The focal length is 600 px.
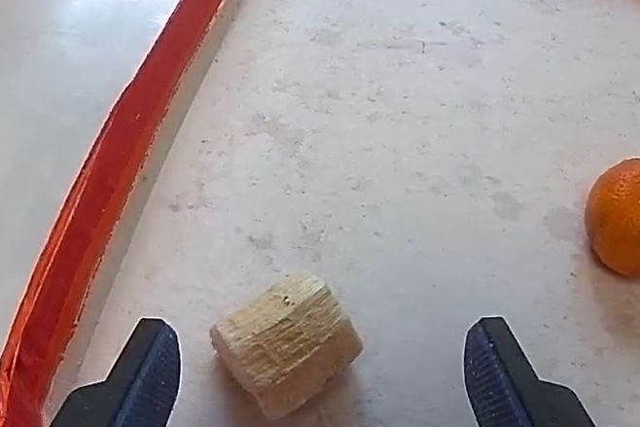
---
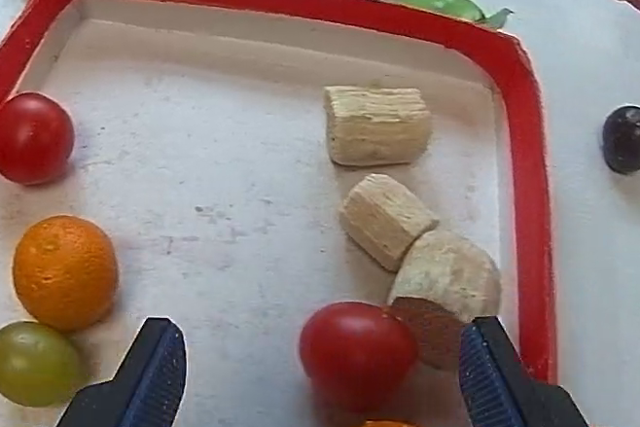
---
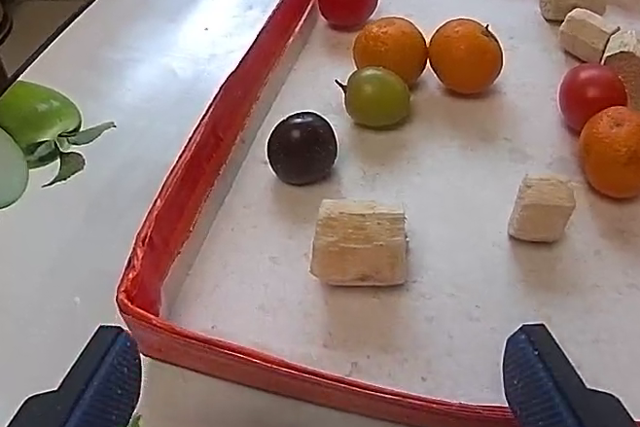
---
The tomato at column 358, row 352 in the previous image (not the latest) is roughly 3 cm across.
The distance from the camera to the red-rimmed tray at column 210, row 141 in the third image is 23 cm.
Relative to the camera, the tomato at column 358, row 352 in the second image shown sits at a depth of 16 cm.
